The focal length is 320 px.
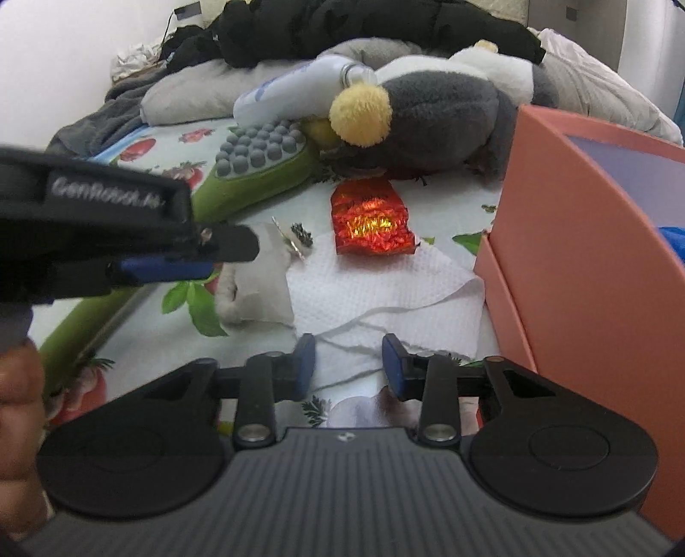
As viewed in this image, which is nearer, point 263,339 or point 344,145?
point 263,339

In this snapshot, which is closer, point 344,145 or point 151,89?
point 344,145

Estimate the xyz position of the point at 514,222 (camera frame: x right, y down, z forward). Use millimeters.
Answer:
(91, -23, 157)

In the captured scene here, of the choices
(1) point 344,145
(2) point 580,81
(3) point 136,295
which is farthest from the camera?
(2) point 580,81

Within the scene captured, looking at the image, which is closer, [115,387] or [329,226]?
[115,387]

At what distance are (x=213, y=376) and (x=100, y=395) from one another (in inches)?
6.39

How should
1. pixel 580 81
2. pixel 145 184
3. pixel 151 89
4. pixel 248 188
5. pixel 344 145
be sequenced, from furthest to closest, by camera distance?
pixel 151 89 → pixel 580 81 → pixel 344 145 → pixel 248 188 → pixel 145 184

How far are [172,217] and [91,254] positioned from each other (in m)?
0.033

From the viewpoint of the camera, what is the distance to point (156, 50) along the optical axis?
117.3 cm

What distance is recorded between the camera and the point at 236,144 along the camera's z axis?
284 mm

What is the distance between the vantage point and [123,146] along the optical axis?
1.442 feet

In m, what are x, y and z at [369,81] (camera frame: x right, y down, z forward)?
(0.017, -0.146, 0.225)

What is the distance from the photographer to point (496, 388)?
70mm

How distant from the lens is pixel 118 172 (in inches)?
2.91

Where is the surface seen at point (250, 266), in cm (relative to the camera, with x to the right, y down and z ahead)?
(-6.1, 0.1, 19.2)

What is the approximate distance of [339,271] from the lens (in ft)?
0.723

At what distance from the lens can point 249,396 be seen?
0.225ft

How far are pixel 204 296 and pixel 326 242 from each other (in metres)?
0.101

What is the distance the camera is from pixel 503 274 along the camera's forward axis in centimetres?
17.2

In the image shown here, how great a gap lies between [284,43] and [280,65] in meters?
0.045

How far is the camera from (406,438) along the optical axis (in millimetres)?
54

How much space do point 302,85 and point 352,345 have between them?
0.224m

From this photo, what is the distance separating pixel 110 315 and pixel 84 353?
38mm
